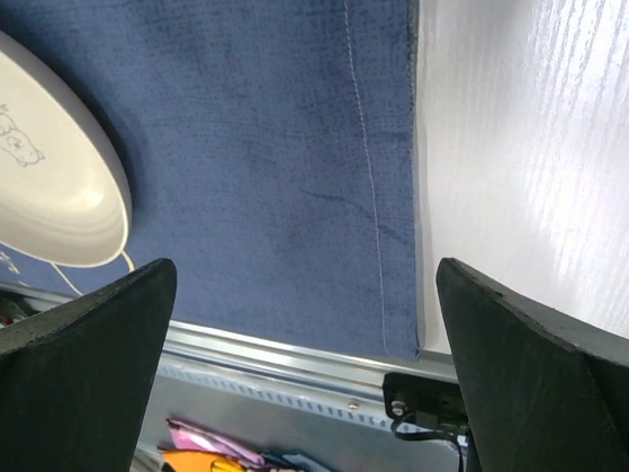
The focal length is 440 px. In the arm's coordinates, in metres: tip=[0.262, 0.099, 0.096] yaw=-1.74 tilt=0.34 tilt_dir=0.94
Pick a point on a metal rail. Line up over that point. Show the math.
Metal rail: at (294, 365)
Going straight down, the gripper lands at: (357, 141)
Gap right in the image ≈ -0.043 m
Gap up in the image ≈ -0.256 m
Image right, in the arm's axes = (cos(yaw), sin(yaw)) = (cos(-1.74), sin(-1.74)) = (-0.168, -0.986)
Image up, in the arm's axes = (-sin(yaw), cos(yaw)) = (0.986, -0.168)
Move = gap right * image right + gap up * image up = -0.043 * (-0.168, -0.986) + (-0.256) * (0.986, -0.168) = (-0.245, 0.085) m
New position = tip + move = (0.262, 0.099) + (-0.245, 0.085) = (0.017, 0.184) m
Distance to move = sqrt((-0.245)^2 + 0.085^2) = 0.259 m
Lined up before moving (within 0.02 m)? 0.259 >= 0.02, so no
